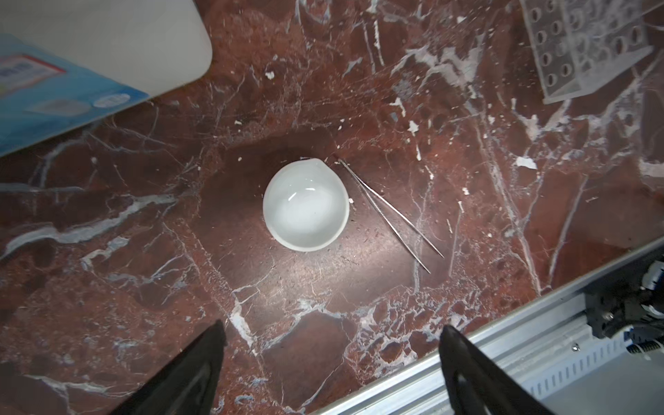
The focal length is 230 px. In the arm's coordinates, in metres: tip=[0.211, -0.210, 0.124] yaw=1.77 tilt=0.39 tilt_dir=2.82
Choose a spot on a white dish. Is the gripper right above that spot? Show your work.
White dish: at (305, 199)
Going straight down, the gripper lands at: (301, 251)
Gap right in the image ≈ 0.002 m
Gap up in the image ≈ 0.045 m
Image right, in the arm's axes = (cos(yaw), sin(yaw)) = (cos(1.77), sin(1.77)) = (-0.198, 0.980)
Image up, in the arm's axes = (-sin(yaw), cos(yaw)) = (-0.980, -0.198)
Move = gap right * image right + gap up * image up = 0.002 * (-0.198, 0.980) + 0.045 * (-0.980, -0.198) = (-0.044, -0.007) m
New position = tip + move = (0.211, -0.210) + (-0.044, -0.007) = (0.167, -0.217) m
Distance to move = sqrt((-0.044)^2 + (-0.007)^2) = 0.045 m
Lined up (within 0.02 m)? 0.045 >= 0.02, so no
